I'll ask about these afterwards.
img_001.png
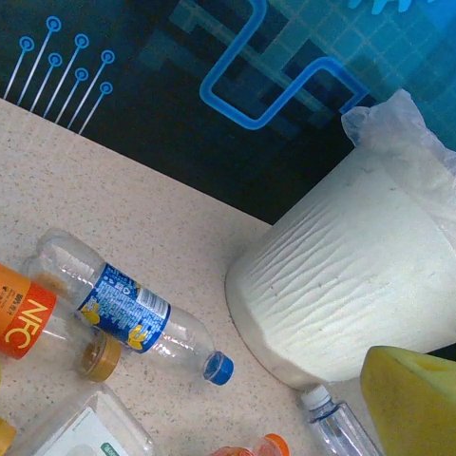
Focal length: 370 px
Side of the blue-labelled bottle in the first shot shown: left.
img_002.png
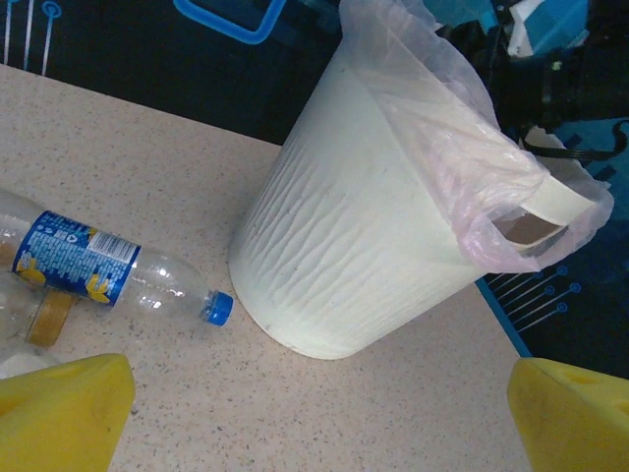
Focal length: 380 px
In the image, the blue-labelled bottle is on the left.
